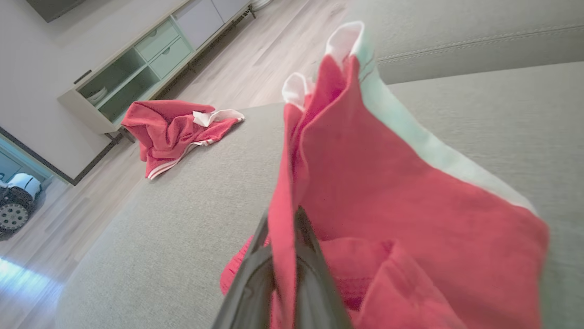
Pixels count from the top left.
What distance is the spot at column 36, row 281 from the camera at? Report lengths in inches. about 46.0 inches
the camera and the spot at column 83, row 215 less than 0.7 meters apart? nope
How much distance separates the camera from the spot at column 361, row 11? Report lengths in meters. about 0.609 meters
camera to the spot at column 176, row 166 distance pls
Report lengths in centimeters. about 46.8 centimeters
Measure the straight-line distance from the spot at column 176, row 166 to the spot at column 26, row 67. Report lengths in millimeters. about 2074 millimeters
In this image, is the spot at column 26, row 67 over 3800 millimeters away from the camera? nope
